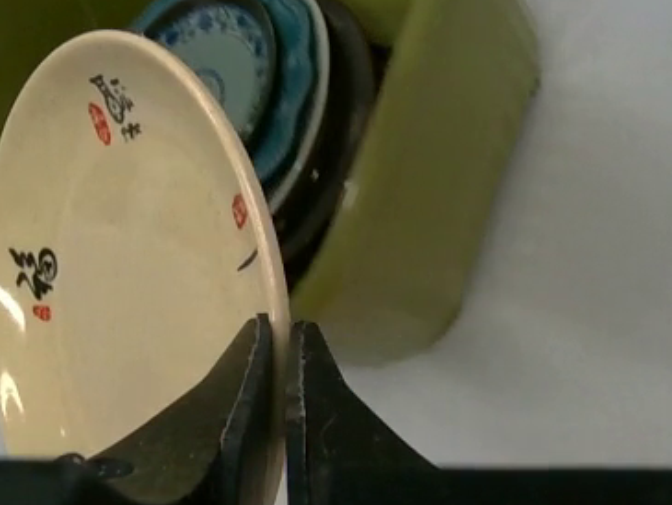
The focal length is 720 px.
Would you say the spot at column 242, row 308 or the spot at column 109, row 161 is farther from the camera?
a: the spot at column 242, row 308 b: the spot at column 109, row 161
=> b: the spot at column 109, row 161
Checking: how far is the spot at column 288, row 43 from my camera right now?
a: 850 mm b: 418 mm c: 3503 mm d: 1725 mm
=> b: 418 mm
The spot at column 210, row 290 is less than 80 mm from camera, true?
a: Yes b: No
=> b: No
How far does the spot at column 242, row 308 sit from the spot at column 288, row 43?
a: 137 mm b: 284 mm c: 1214 mm d: 587 mm
=> b: 284 mm
Depth of the spot at column 641, row 286 from the viewer?
a: 77 mm b: 365 mm c: 167 mm
=> b: 365 mm
Please report the distance between the lens and the spot at column 297, row 225.
a: 410 mm b: 134 mm c: 717 mm d: 234 mm
=> a: 410 mm
The spot at column 266, row 87 is how far from the camera?
a: 157 mm b: 416 mm c: 256 mm
=> b: 416 mm
